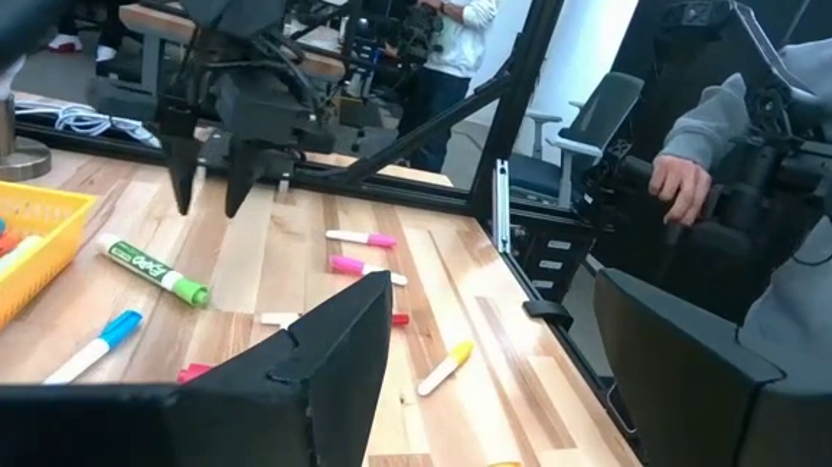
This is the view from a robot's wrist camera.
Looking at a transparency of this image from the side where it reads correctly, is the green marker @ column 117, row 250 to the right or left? Left
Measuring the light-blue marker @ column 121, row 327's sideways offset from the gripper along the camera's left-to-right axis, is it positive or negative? Negative
